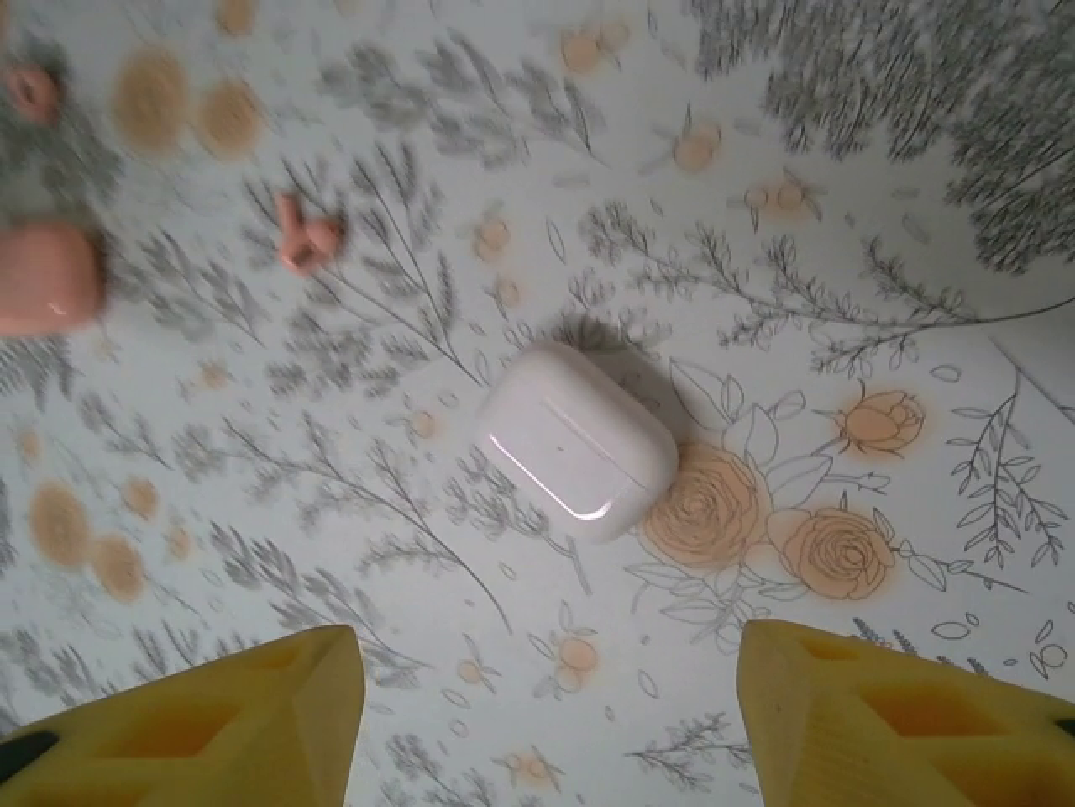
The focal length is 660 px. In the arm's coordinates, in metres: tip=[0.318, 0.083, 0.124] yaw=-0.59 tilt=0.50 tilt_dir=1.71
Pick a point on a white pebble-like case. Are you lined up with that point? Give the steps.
White pebble-like case: at (576, 441)
Where the gripper would land: (665, 502)
Gap right in the picture ≈ -0.025 m
Gap up in the picture ≈ 0.017 m
Picture right, in the arm's axes = (cos(yaw), sin(yaw)) = (cos(-0.59), sin(-0.59)) = (0.831, -0.556)
Picture up, in the arm's axes = (-sin(yaw), cos(yaw)) = (0.556, 0.831)
Move = gap right · picture right + gap up · picture up = -0.025 · (0.831, -0.556) + 0.017 · (0.556, 0.831) = (-0.011, 0.028) m
Goal = tip + move = (0.318, 0.083) + (-0.011, 0.028) = (0.307, 0.111) m
Length of the move = √((-0.011)² + 0.028²) = 0.030 m
Lined up (within 0.02 m)? 0.030 ≥ 0.02, so no
